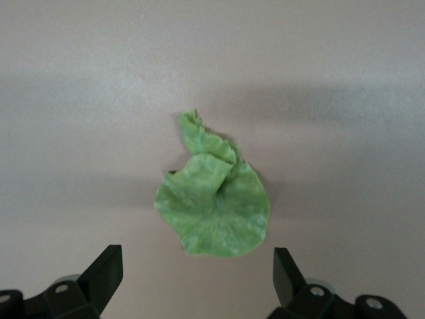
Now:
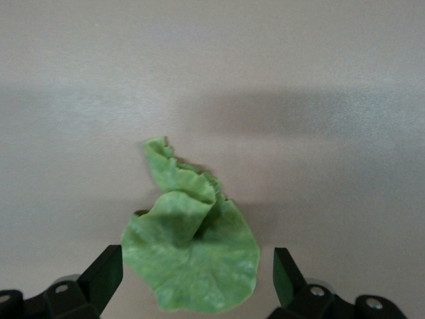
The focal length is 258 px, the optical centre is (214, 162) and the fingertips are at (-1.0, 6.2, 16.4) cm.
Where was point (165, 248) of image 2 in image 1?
[192, 201]
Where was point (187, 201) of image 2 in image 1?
[213, 162]
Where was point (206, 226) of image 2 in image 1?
[227, 183]
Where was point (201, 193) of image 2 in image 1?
[224, 156]
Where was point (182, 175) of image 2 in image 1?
[209, 140]
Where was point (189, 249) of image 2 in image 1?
[212, 203]
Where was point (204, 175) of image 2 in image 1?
[227, 141]
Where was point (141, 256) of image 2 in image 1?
[172, 208]
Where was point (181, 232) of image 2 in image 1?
[206, 188]
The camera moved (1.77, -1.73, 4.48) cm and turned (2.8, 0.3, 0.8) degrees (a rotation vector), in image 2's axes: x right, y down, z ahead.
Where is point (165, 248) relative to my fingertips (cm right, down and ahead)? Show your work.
Match in image 1: (192, 201)
Lens distortion: small
With the camera's turn undone = (192, 201) rotated by (-2.8, -0.3, -0.8) degrees = (191, 214)
Shift in y = 214 - 248 = -34 px
Pixels from centre = 214 - 162 = 52 px
Depth = (focal length * move down - pixels from centre * move ahead) / shift = (258 * (-1.73) - 52 * 4.48) / (-34) = (-446.34 - 232.96) / (-34) = -679.3 / (-34) = 20.0 cm
Right of the camera = (x - centre x) * depth / focal length = (165 - 214) * 20.0 / 258 = -3.8 cm
Down from the camera = (y - centre y) * depth / focal length = (248 - 162) * 20.0 / 258 = 6.7 cm
Offset = (right, down, depth) - fingertips = (-3.8, 6.7, 20.0) - (-1.0, 6.2, 16.4) = (-2.8, 0.5, 3.6) cm
Between the fingers? no
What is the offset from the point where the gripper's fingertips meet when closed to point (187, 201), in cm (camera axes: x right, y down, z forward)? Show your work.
Match in image 1: (213, 162)
Lens distortion: small
With the camera's turn undone = (213, 162) rotated by (-2.8, -0.3, -0.8) degrees = (212, 175)
Shift in y = 175 - 201 = -26 px
Pixels from centre = 175 - 162 = 13 px
Depth = (focal length * move down - pixels from centre * move ahead) / shift = (258 * (-1.73) - 13 * 4.48) / (-26) = (-446.34 - 58.24) / (-26) = -504.58 / (-26) = 19.4 cm
Right of the camera = (x - centre x) * depth / focal length = (187 - 214) * 19.4 / 258 = -2.0 cm
Down from the camera = (y - centre y) * depth / focal length = (201 - 162) * 19.4 / 258 = 2.9 cm
Offset = (right, down, depth) - fingertips = (-2.0, 2.9, 19.4) - (-1.0, 6.2, 16.4) = (-1.0, -3.3, 3.0) cm
Between the fingers? no
